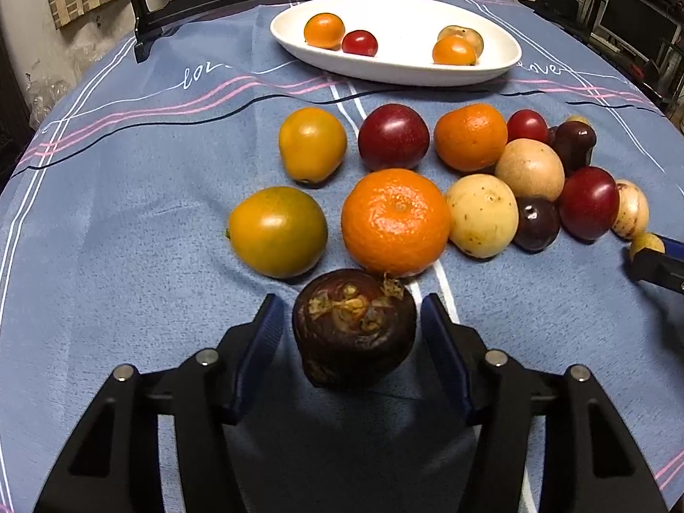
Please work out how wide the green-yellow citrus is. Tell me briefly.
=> About 1.5 in, judging by the image.
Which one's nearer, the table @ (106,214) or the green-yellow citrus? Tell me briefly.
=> Looks like the green-yellow citrus.
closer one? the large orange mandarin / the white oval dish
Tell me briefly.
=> The closer one is the large orange mandarin.
